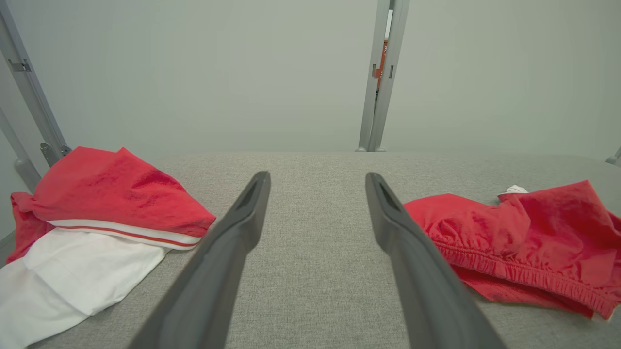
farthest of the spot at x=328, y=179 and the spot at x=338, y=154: spot at x=338, y=154
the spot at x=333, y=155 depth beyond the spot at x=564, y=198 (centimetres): 23.5
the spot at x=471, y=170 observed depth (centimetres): 41.6
